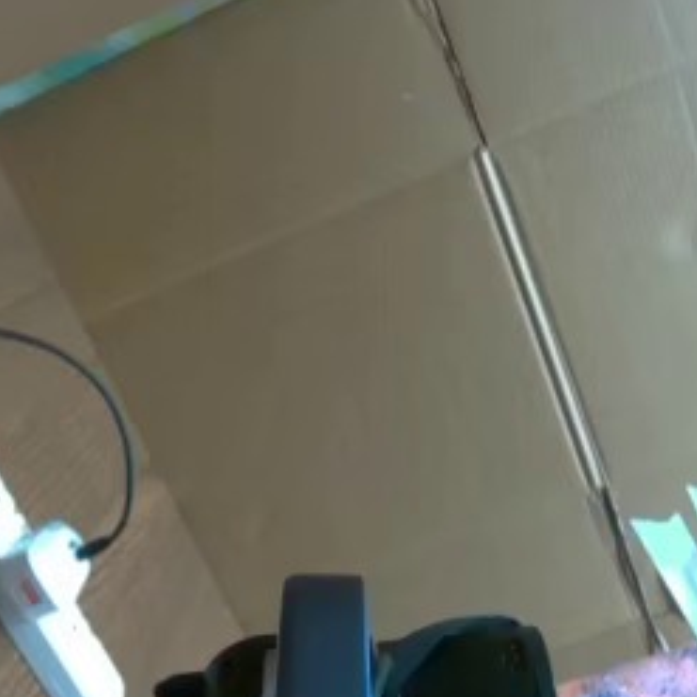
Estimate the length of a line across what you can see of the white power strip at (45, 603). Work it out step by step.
Physical size ≈ 6.2 cm
Edges: (7, 628), (86, 578)
Size in pixels = √((86 - 7)² + (628 - 578)²) = 93 px
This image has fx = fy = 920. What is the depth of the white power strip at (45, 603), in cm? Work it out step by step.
Depth = focal length · physical size / size in pixels = 920 · 6.2 / 93 = 61.3 cm
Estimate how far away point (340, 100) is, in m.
0.869
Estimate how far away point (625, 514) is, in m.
1.010
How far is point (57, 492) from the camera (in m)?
0.769
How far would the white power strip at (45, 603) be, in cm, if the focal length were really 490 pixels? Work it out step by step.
Depth = focal length · physical size / size in pixels = 490 · 6.2 / 93 = 32.7 cm
